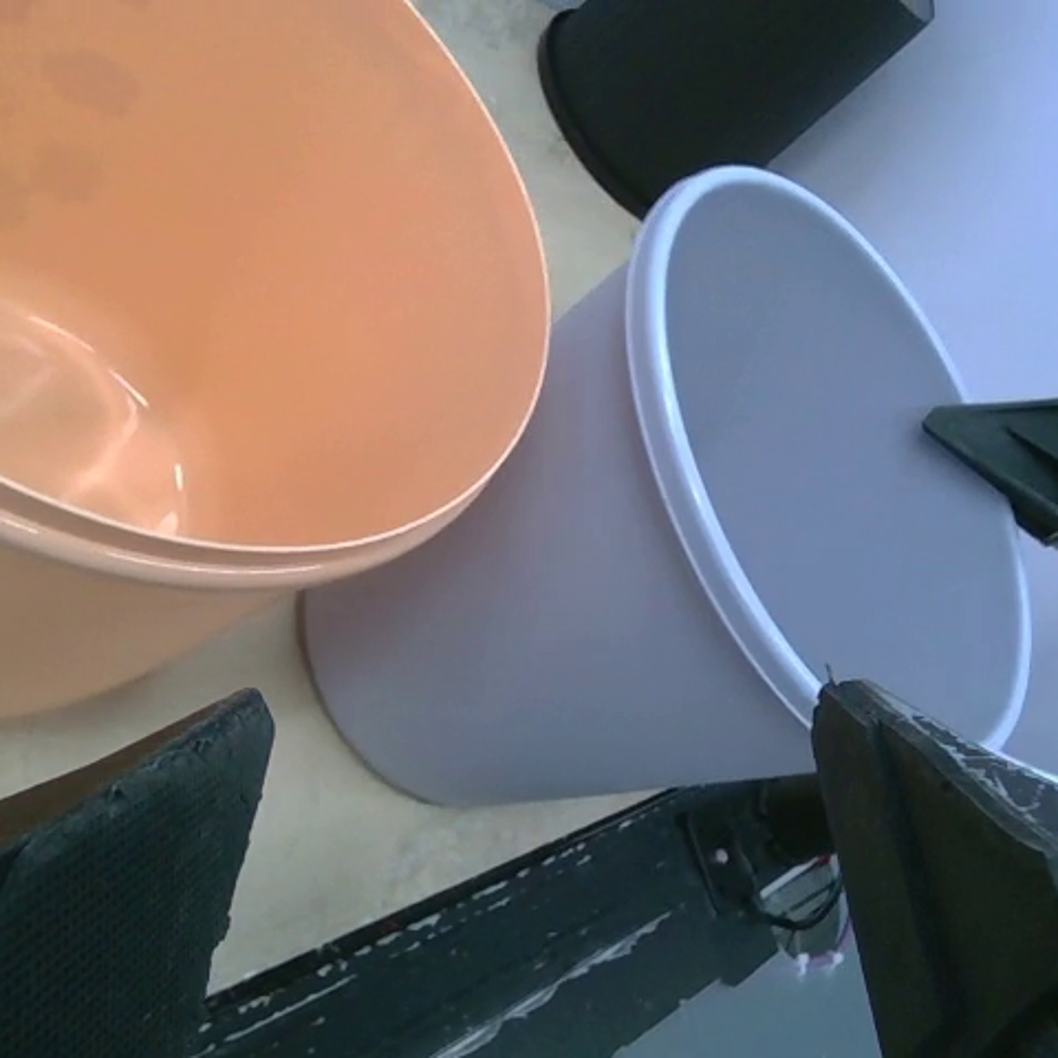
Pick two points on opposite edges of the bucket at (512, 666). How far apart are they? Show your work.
Real span ≈ 19.0 cm
Edge pixels: (616, 275), (688, 783)
Span in pixels = √((688 - 616)² + (783 - 275)²) = 513 px
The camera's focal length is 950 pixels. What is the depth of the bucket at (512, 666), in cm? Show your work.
Distance = focal length · real span / span in pixels = 950 · 19.0 / 513 = 35.2 cm
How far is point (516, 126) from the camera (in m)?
0.781
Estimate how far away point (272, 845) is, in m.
0.438
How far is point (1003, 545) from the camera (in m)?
0.435
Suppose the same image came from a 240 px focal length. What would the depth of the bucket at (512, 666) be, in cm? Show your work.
Distance = focal length · real span / span in pixels = 240 · 19.0 / 513 = 8.9 cm
